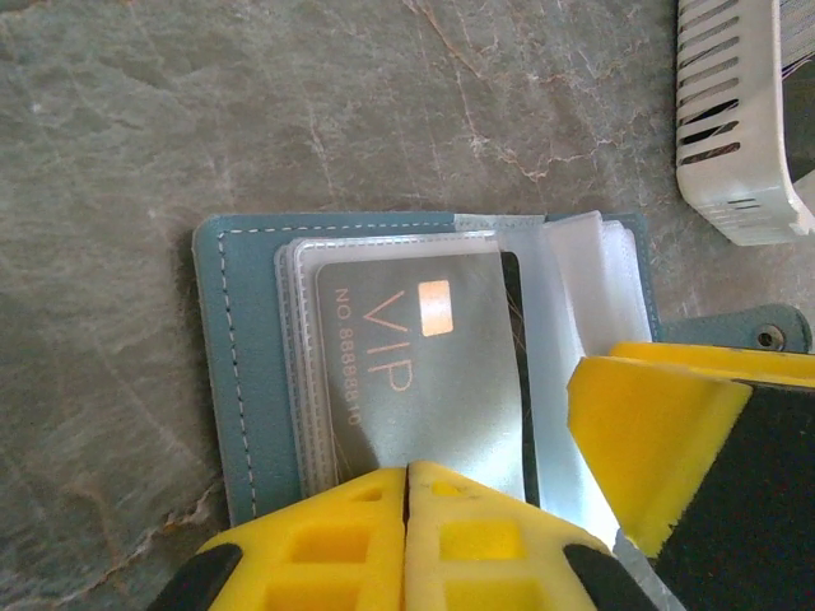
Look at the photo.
Left/right offset of the grey VIP credit card with respect to the end effector? In centimeters, please. Answer in JSON. Use signs: + is right. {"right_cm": 0.3}
How far must you still advance to be level with the grey VIP credit card? In centimeters, please. Answer in JSON. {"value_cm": 1.5}
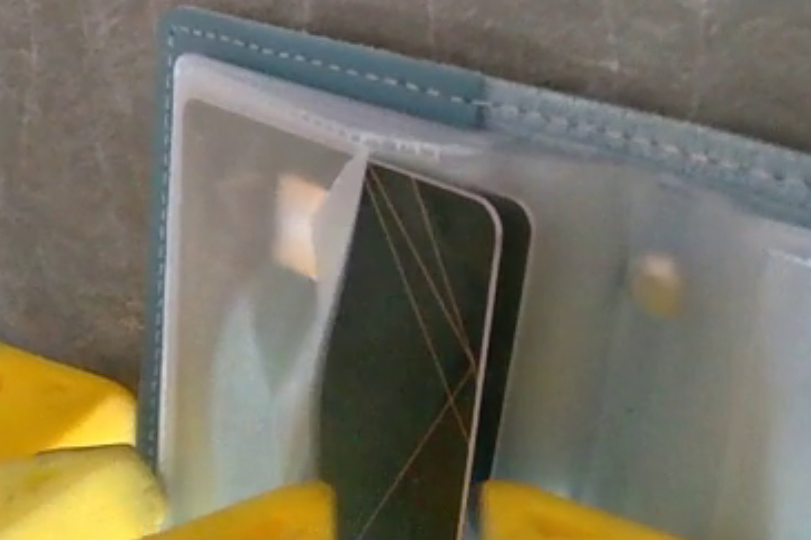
Left/right offset of the card holder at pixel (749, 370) with respect to the end effector? In centimeters, please. Answer in JSON. Count right as positive. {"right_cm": 2.9}
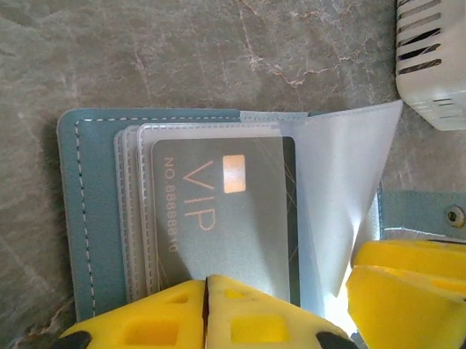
Left/right offset of the thin silvery card with respect to the end effector? In centimeters, please. Answer in JSON. Use signs: + is right. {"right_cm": 0.6}
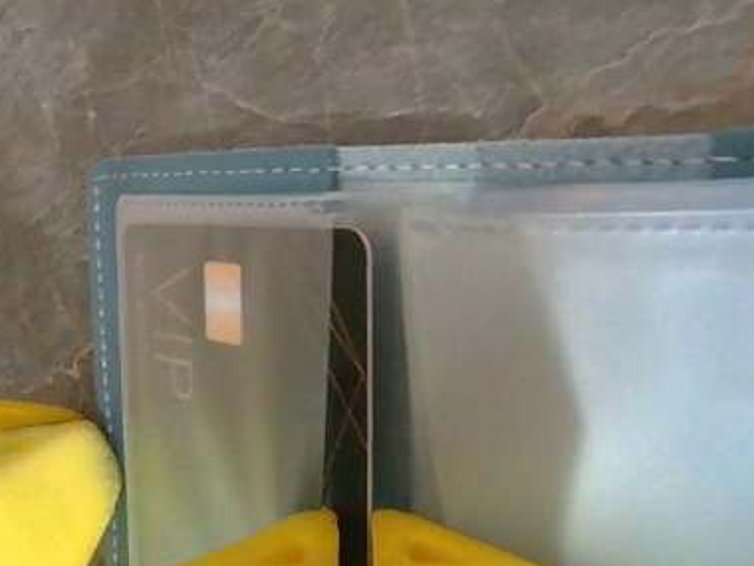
Left/right offset of the black VIP card at pixel (243, 316) with respect to the end effector? In centimeters, please. Answer in JSON. Count right as positive. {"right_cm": -1.7}
